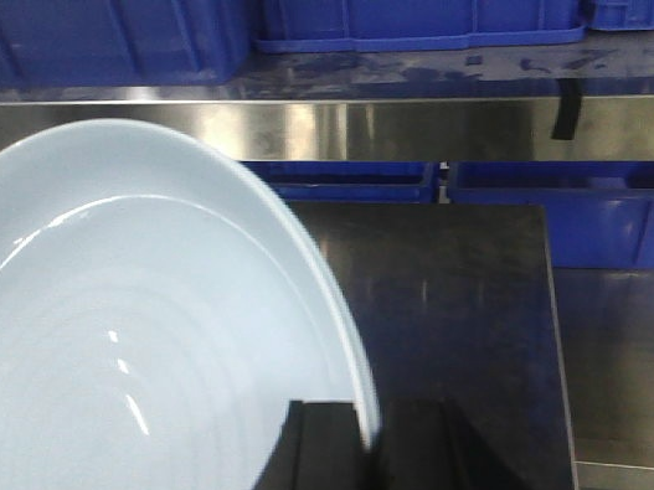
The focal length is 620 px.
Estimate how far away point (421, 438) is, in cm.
10.2
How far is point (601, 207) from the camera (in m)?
1.04
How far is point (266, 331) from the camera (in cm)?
15.5
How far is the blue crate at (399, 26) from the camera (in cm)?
66.5
